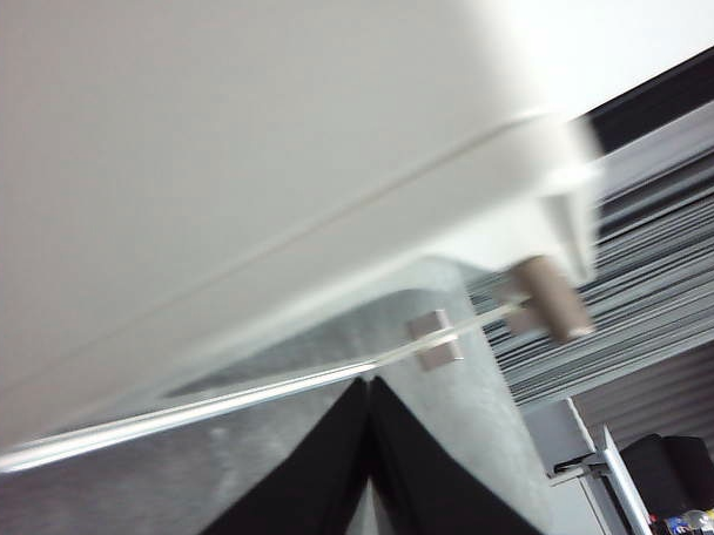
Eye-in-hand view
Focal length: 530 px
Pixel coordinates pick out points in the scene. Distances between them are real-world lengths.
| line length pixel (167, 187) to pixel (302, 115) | 0.034 metres. |
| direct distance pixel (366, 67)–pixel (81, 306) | 0.082 metres. |
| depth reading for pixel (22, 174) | 0.131 metres. |
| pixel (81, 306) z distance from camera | 0.122 metres. |
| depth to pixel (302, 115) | 0.107 metres. |
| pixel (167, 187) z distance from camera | 0.116 metres. |
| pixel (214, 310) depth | 0.112 metres. |
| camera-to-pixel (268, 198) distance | 0.107 metres. |
